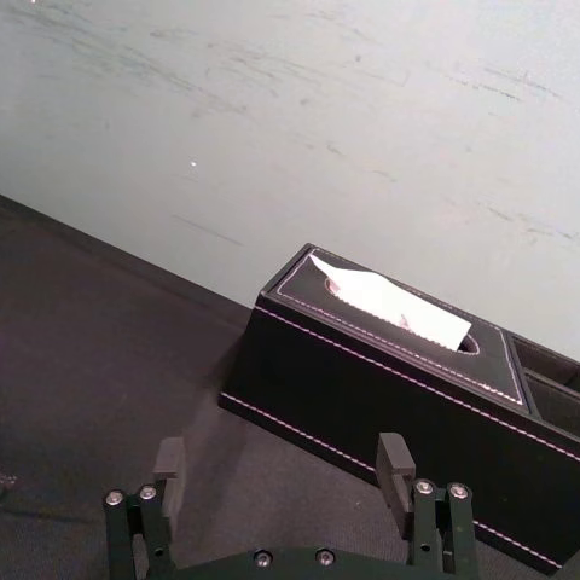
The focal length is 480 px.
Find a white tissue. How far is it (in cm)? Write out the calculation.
Pixel: (365, 290)
Edges: (320, 270), (466, 335)
Size in pixels = sqrt((466 - 320)^2 + (335 - 270)^2) = 160 px
True size ≈ 10.7 cm
Depth = focal length * true size / size in pixels = 480 * 10.7 / 160 = 32.1 cm
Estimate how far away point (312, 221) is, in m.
0.687
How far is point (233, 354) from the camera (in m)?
0.398
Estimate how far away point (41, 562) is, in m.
0.212
